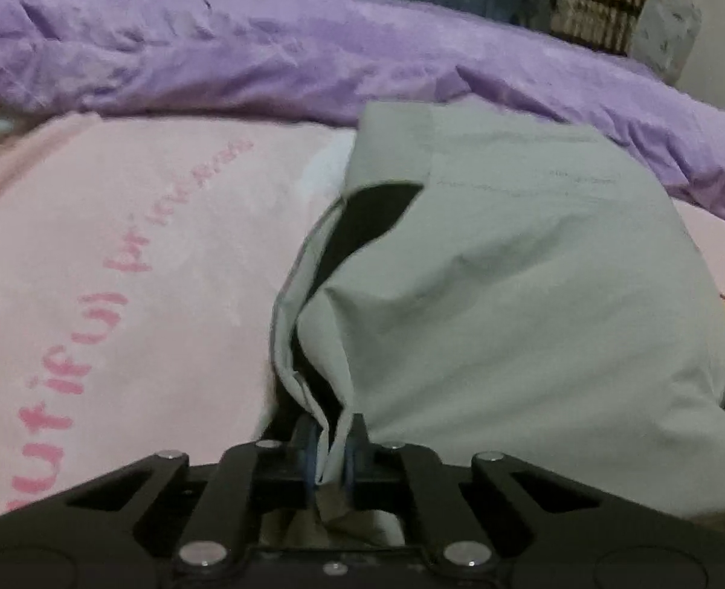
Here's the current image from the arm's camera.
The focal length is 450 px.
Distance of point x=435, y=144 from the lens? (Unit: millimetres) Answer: 281
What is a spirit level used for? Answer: A spirit level is used to check whether a surface is perfectly horizontal or vertical.
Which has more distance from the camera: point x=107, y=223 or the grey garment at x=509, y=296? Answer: point x=107, y=223
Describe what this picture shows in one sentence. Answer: A black gripper is pinching the edge of a piece of grey-green fabric, with pink and purple cloth behind it.
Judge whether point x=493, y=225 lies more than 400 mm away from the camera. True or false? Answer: False.
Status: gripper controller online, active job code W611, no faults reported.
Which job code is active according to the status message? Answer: The active job code is W611.
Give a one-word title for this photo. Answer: Fabric
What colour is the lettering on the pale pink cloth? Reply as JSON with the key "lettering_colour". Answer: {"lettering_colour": "pink"}
